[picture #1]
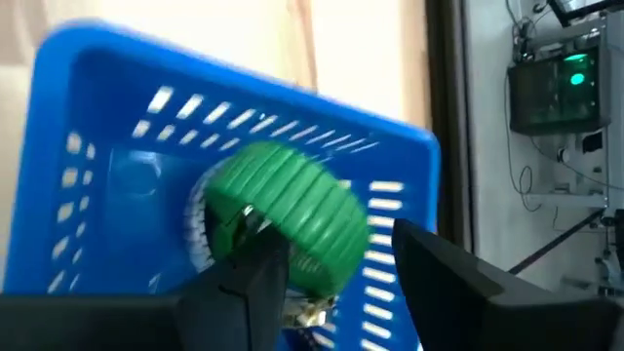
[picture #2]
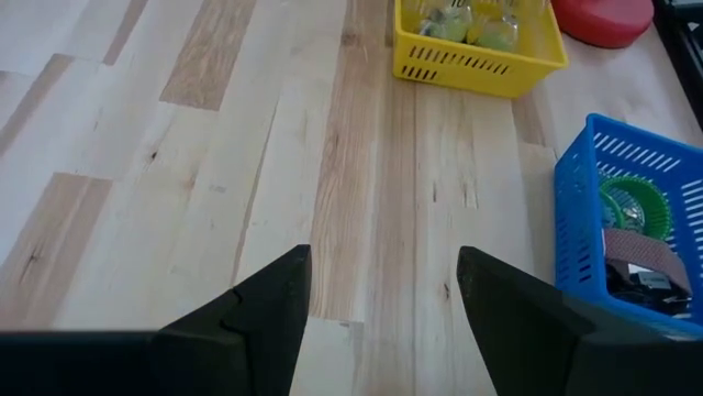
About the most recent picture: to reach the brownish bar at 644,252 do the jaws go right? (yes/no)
Yes
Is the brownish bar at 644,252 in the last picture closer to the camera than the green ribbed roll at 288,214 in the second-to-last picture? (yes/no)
No
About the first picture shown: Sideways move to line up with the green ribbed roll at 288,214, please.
Left 0.016 metres
